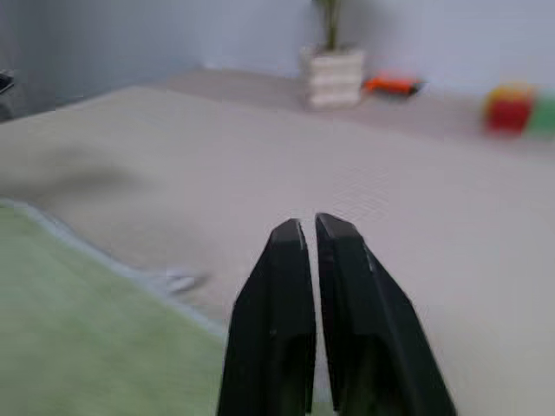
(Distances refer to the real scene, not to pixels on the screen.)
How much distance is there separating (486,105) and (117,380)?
1.695 ft

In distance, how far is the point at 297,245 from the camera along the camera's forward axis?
3.02 inches

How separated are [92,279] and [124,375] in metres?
0.085

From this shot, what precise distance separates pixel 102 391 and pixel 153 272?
0.267 feet

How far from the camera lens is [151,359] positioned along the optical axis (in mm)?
180

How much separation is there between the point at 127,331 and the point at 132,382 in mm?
33

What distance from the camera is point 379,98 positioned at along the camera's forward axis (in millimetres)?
527

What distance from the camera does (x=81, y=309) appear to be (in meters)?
0.213

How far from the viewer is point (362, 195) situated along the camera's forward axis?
0.298m

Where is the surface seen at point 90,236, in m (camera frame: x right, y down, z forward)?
(-0.152, 0.023, 0.279)

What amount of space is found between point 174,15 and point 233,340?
0.884 metres

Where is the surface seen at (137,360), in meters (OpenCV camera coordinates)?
(-0.073, 0.082, 0.180)

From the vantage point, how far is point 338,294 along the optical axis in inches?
2.60

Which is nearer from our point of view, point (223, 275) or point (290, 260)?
point (290, 260)

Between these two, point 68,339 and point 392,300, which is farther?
point 68,339

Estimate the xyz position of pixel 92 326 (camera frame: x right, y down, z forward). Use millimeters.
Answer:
(-109, 71, 202)

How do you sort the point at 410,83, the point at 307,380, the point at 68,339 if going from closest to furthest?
1. the point at 307,380
2. the point at 68,339
3. the point at 410,83

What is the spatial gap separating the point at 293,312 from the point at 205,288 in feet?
0.557

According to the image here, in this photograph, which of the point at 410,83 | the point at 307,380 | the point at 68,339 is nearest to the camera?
the point at 307,380

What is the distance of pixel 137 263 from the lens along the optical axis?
245 mm

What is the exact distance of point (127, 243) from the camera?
0.268 meters

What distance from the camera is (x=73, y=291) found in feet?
0.744

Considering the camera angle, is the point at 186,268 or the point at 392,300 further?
the point at 186,268
